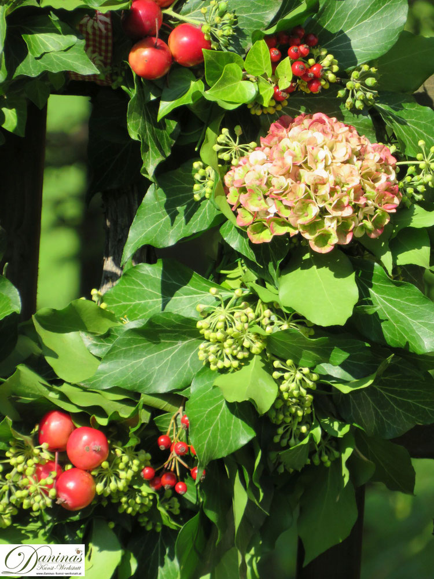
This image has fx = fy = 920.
The estimated width of the cluster of red berries at pixel column 173, row 458 is 1.6in.
The breadth of the red crab apple at pixel column 188, row 44 is about 1.1in.
The longest measurement of the ivy leaf at pixel column 160, row 290 is around 3.5in.
